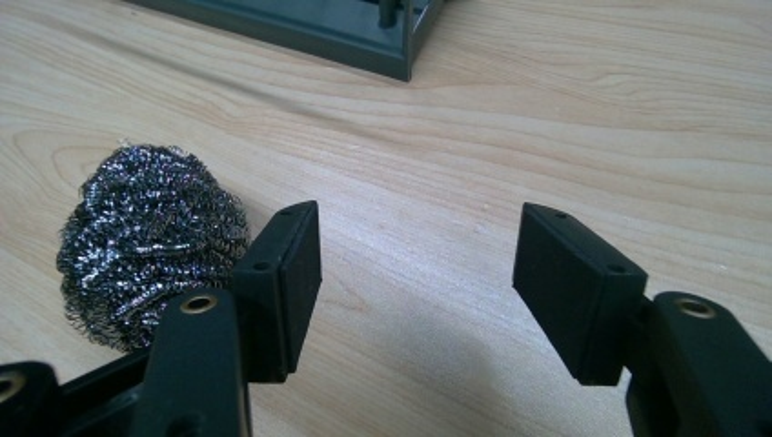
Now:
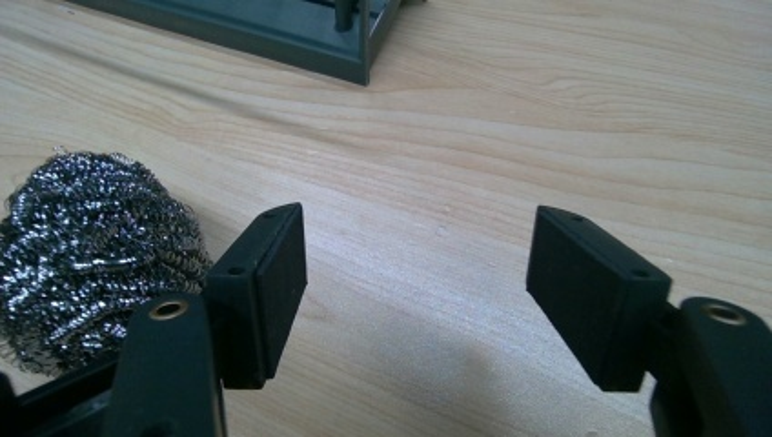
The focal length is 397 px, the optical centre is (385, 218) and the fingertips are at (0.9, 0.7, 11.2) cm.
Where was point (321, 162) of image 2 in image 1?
[361, 157]
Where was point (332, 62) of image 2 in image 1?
[375, 59]
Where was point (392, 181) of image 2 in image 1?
[432, 177]
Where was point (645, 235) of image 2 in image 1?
[697, 240]
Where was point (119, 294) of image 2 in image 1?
[175, 277]
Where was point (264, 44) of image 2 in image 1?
[310, 41]
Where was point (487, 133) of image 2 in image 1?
[530, 131]
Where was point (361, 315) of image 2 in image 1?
[397, 308]
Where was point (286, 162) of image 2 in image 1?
[328, 157]
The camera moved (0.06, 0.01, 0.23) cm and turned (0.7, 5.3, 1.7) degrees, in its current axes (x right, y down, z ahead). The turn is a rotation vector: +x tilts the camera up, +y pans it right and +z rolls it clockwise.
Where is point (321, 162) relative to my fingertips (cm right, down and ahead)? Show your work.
Same point in image 1: (361, 157)
Lens distortion: small
Without the rotation = (361, 157) rotated by (-0.7, -5.3, -1.7) degrees = (322, 163)
Disparity in x = 322 - 321 = 1 px, too small to triangulate
Depth by eye ≈ 17.1 cm
Right of the camera = (x - centre x) * depth / focal length = (321 - 385) * 17.1 / 397 = -2.8 cm
Down from the camera = (y - centre y) * depth / focal length = (162 - 218) * 17.1 / 397 = -2.4 cm
Offset = (right, down, depth) - fingertips = (-2.8, -2.4, 17.1) - (0.9, 0.7, 11.2) = (-3.7, -3.1, 5.9) cm
Between the fingers? no
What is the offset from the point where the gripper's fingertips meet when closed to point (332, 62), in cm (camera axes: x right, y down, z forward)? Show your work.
Same point in image 1: (375, 59)
Lens distortion: small
Without the rotation = (375, 59) rotated by (-0.7, -5.3, -1.7) degrees = (334, 64)
Disparity in x = 334 - 332 = 2 px, too small to triangulate
Depth by eye ≈ 19.8 cm
Right of the camera = (x - centre x) * depth / focal length = (332 - 385) * 19.8 / 397 = -2.6 cm
Down from the camera = (y - centre y) * depth / focal length = (62 - 218) * 19.8 / 397 = -7.8 cm
Offset = (right, down, depth) - fingertips = (-2.6, -7.8, 19.8) - (0.9, 0.7, 11.2) = (-3.5, -8.5, 8.6) cm
Between the fingers? no
